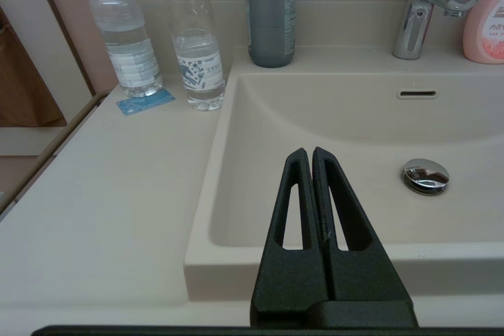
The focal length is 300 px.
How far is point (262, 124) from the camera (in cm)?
47.0
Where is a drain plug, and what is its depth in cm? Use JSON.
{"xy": [426, 178], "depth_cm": 44.8}
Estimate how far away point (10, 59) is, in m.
0.519
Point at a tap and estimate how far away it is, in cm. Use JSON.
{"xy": [416, 36], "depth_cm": 47.9}
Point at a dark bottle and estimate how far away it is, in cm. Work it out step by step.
Pixel: (275, 17)
Endpoints: (248, 33), (294, 33)
Apparent span = 294 − 248 = 46 px
Actual span ≈ 6.9 cm
Distance = focal length × actual span ÷ apparent span = 300 × 6.9 ÷ 46 = 45.0 cm
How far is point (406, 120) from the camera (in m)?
0.501
